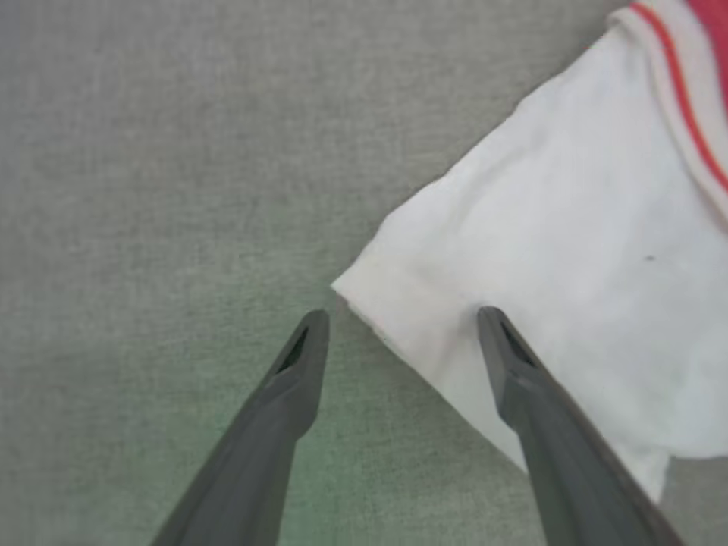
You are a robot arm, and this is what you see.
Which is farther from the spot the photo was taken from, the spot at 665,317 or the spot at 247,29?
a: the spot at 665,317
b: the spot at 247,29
b
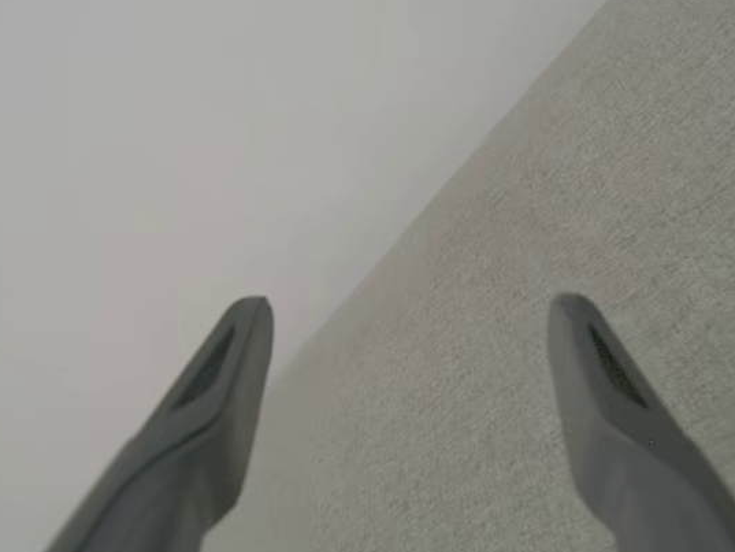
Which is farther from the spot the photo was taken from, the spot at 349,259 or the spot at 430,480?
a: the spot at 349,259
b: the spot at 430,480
a
